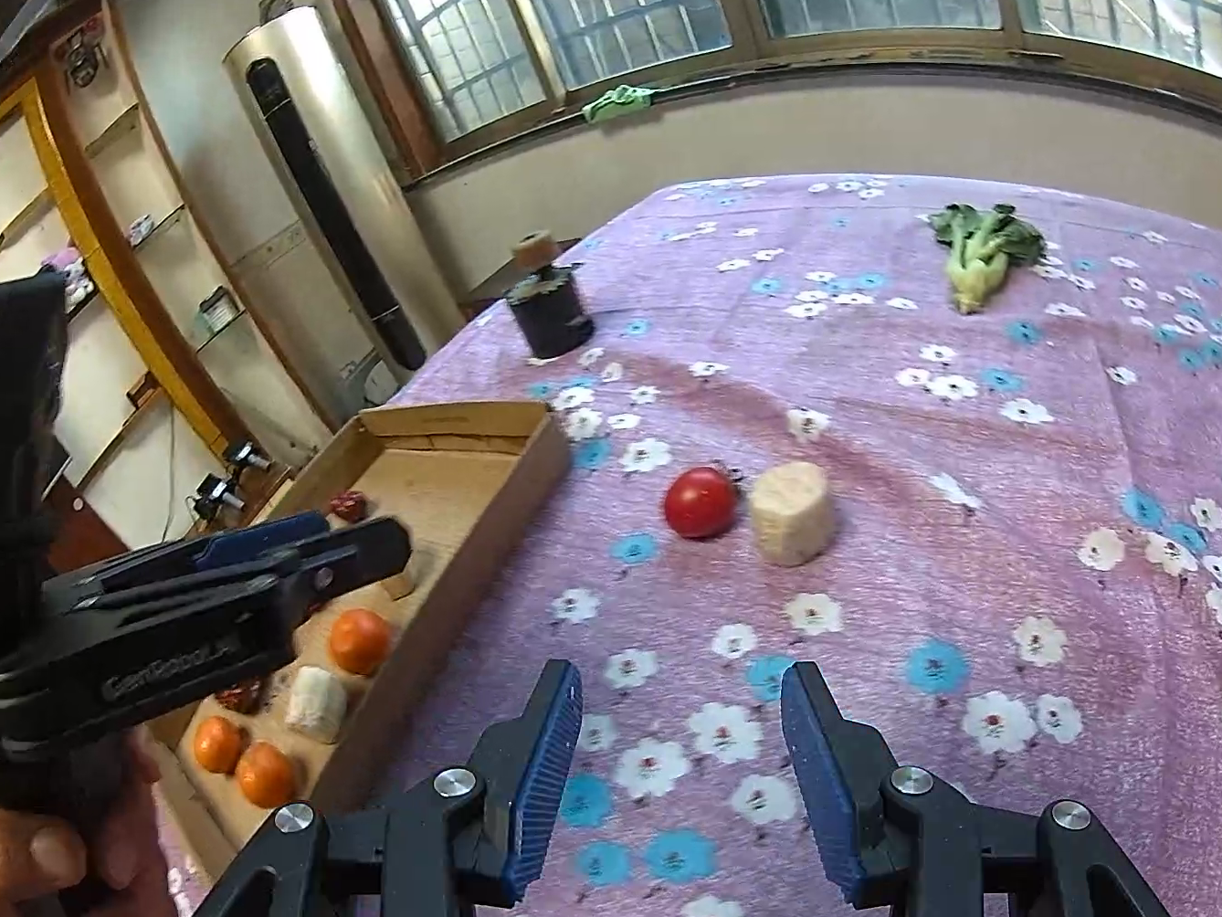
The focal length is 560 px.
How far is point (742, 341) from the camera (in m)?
0.351
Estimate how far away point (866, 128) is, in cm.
95.0
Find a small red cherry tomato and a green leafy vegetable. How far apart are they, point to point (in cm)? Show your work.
Small red cherry tomato: pixel (701, 500), depth ≈ 23.7 cm
Green leafy vegetable: pixel (981, 253), depth ≈ 31.4 cm
Offset across the image ≈ 26.9 cm
Depth offset = 31.4 - 23.7 = 7.7 cm
Straight-line distance = sqrt(offset across the image^2 + depth offset^2) = sqrt(26.9^2 + 7.7^2) = 28.0 cm
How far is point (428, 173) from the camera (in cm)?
161.0
